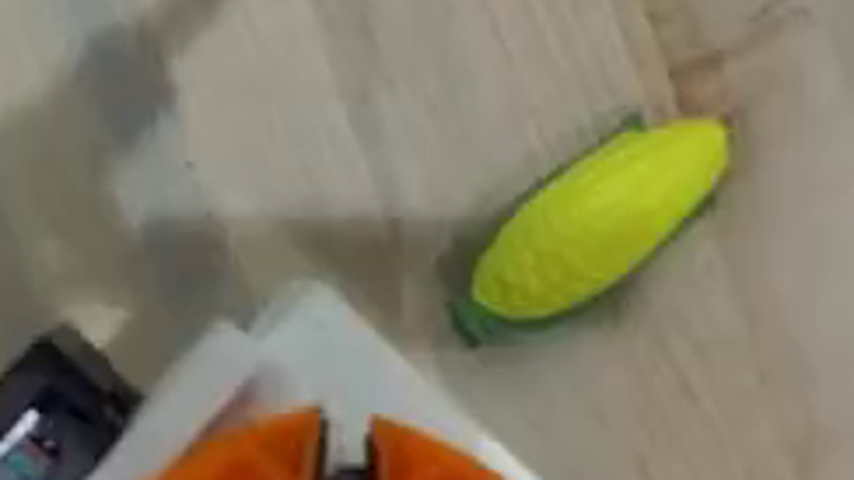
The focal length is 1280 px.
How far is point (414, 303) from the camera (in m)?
0.373
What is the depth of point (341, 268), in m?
0.371
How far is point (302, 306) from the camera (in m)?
0.206
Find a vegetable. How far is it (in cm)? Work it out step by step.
Location: (593, 225)
Edge pixels: (451, 325), (727, 127)
Size in pixels = √((727 − 451)² + (325 − 127)²) = 340 px
True size ≈ 9.2 cm
Distance from the camera = focal length × true size / size in pixels = 1280 × 9.2 / 340 = 34.6 cm
